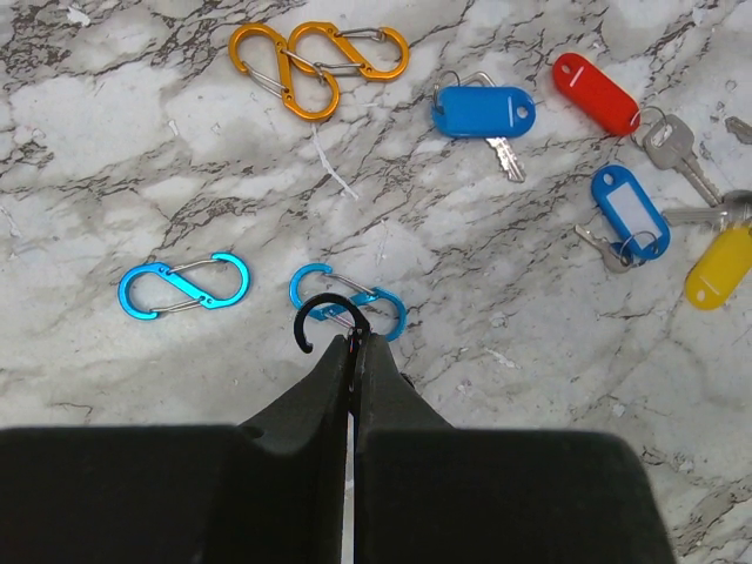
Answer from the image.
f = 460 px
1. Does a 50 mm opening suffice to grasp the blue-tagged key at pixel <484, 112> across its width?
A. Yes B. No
A.
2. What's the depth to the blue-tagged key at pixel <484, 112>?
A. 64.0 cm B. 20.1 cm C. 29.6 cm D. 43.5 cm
B.
